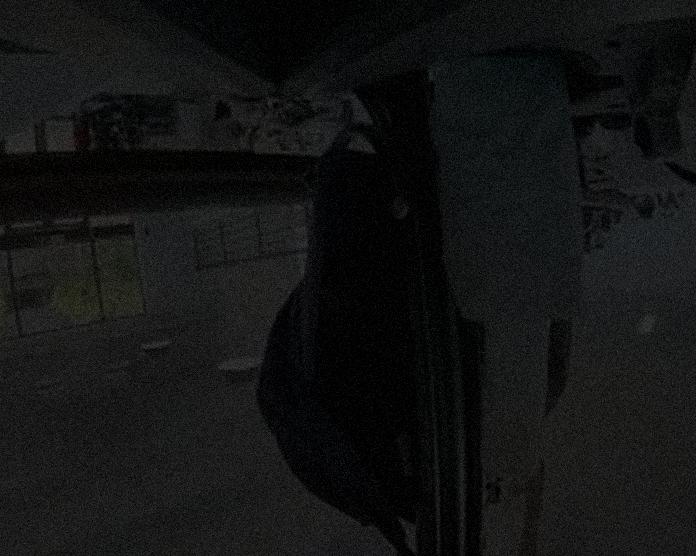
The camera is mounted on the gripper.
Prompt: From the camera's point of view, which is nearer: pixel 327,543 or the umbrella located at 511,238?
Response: the umbrella located at 511,238

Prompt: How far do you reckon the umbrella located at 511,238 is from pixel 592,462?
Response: 14.7 ft

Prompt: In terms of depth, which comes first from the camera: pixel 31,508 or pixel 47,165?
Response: pixel 47,165

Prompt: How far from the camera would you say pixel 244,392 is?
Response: 17.0 ft

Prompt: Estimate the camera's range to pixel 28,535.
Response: 8.8 ft

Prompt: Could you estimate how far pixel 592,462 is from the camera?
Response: 11.7 ft

